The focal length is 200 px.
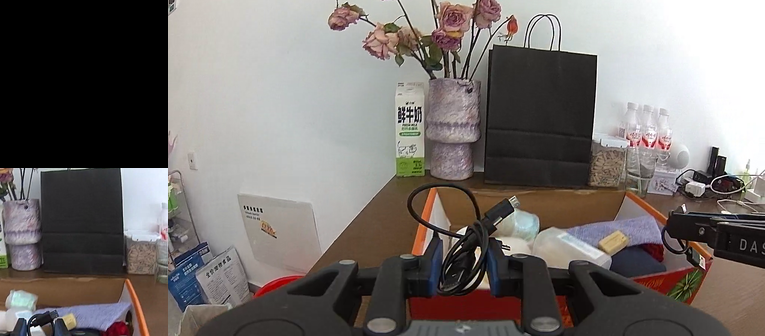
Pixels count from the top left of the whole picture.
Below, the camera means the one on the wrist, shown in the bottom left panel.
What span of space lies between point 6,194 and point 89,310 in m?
0.507

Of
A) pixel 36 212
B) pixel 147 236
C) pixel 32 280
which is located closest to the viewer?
pixel 32 280

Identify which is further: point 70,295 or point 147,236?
point 147,236

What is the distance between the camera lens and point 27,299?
0.371 meters

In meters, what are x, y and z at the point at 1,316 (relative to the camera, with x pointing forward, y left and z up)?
(0.313, 0.138, -0.108)

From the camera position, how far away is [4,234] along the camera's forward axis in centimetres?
70.1

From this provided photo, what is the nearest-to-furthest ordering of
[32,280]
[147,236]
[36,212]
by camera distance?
1. [32,280]
2. [147,236]
3. [36,212]

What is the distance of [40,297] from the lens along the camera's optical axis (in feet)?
1.426

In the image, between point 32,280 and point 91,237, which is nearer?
point 32,280

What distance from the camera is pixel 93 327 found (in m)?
0.264

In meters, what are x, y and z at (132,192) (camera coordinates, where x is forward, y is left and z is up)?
(0.698, -0.178, 0.210)

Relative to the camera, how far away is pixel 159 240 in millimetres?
608

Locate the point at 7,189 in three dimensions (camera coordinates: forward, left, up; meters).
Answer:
(0.624, 0.242, 0.215)

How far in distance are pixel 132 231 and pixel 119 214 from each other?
11.2 cm

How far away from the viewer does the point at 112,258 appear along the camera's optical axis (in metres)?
0.640

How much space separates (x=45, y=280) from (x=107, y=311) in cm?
17.6

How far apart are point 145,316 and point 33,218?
460 mm

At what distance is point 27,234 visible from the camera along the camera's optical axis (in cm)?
65.8

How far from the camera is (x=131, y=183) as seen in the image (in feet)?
2.261

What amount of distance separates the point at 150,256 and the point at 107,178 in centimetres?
27.2

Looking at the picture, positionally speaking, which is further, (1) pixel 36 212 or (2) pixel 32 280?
(1) pixel 36 212

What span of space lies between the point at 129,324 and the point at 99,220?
37.2 centimetres

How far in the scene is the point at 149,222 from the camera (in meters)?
0.714
